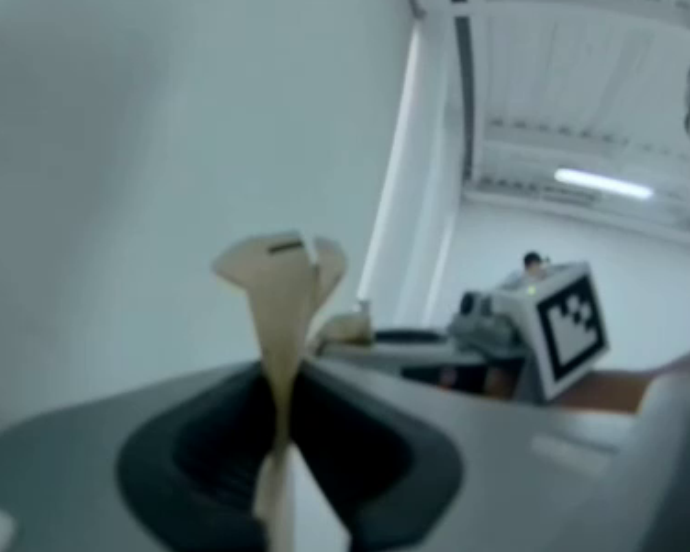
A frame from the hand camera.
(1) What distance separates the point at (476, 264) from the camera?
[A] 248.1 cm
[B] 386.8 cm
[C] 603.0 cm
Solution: [B] 386.8 cm
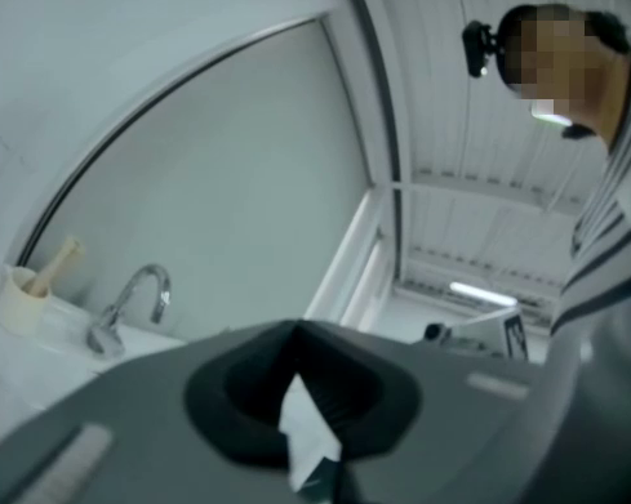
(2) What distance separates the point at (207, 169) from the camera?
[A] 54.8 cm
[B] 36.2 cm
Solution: [A] 54.8 cm
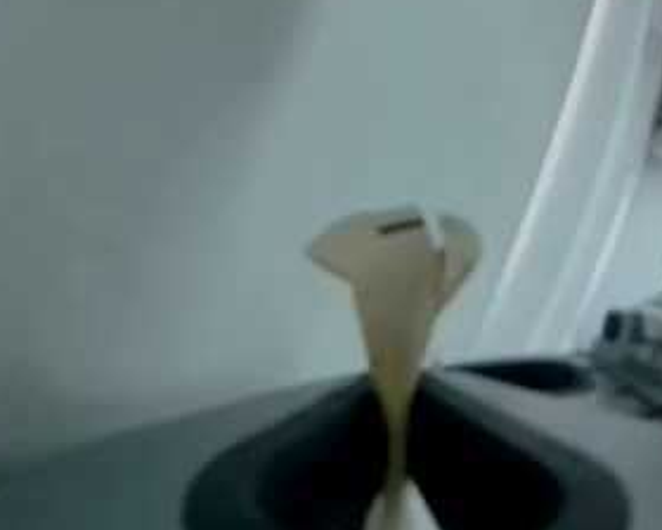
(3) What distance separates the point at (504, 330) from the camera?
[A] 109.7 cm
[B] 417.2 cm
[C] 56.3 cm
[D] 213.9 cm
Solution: [A] 109.7 cm
